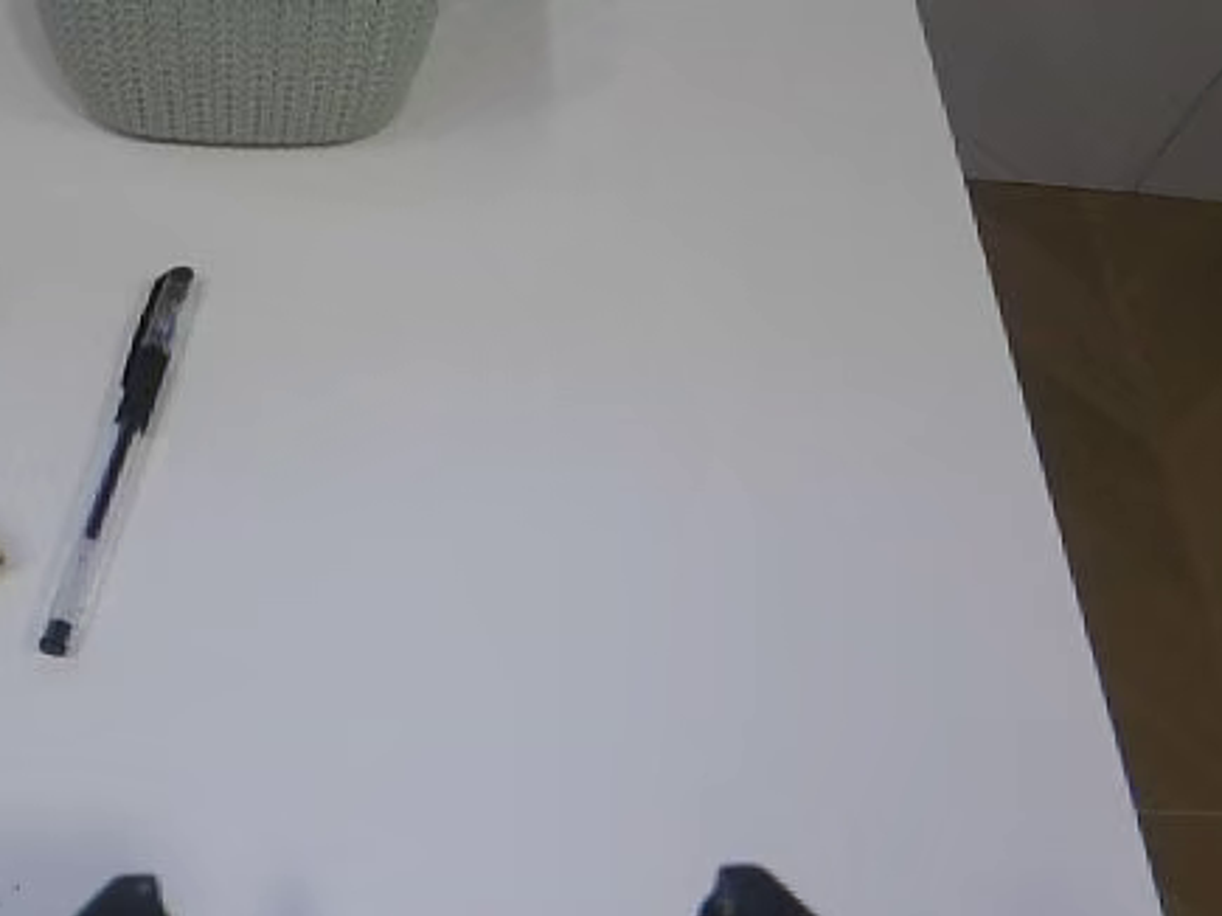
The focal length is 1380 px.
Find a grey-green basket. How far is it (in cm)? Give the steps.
Position in the image: (217, 71)
Edge pixels: (66, 73), (414, 73)
Apparent span = 414 - 66 = 348 px
True span ≈ 12.2 cm
Distance from the camera = focal length * true span / apparent span = 1380 * 12.2 / 348 = 48.4 cm
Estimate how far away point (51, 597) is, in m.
0.417
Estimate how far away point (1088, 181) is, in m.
1.630
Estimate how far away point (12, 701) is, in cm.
39.9
